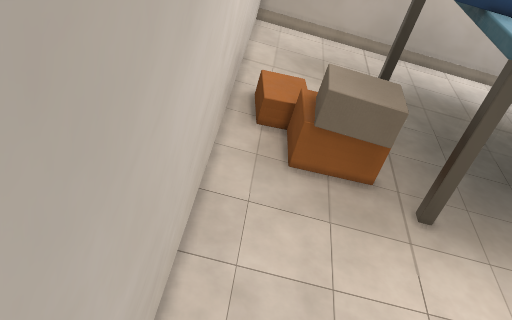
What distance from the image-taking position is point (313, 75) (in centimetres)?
263.0

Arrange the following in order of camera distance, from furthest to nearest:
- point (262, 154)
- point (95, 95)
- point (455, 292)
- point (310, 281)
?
point (262, 154) > point (455, 292) > point (310, 281) > point (95, 95)

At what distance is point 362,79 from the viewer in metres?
1.745

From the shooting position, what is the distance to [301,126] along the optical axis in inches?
68.52

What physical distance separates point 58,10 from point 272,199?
1482mm

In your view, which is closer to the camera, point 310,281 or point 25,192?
point 25,192

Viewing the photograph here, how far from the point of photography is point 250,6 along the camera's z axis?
1845 millimetres

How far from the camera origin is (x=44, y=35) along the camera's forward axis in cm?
17.7

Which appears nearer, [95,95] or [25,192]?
[25,192]

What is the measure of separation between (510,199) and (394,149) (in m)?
0.549

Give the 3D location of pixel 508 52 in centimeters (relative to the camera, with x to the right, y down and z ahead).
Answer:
(73.3, -31.2, 133.1)

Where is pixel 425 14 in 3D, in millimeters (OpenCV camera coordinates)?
(1124, -965, 3039)

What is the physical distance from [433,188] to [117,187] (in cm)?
152.7

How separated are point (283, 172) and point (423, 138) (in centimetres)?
93.2

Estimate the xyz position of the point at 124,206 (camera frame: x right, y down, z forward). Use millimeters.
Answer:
(-119, 42, 416)

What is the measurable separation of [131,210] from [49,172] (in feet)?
0.793

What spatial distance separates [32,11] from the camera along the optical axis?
0.164 meters

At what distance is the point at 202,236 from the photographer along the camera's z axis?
4.650 ft

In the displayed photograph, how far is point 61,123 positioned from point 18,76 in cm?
5.4

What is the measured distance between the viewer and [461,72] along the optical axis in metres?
3.226

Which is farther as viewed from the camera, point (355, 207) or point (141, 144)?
point (355, 207)

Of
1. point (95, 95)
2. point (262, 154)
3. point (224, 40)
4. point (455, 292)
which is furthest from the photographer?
point (262, 154)

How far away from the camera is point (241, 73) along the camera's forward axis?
2.416 meters
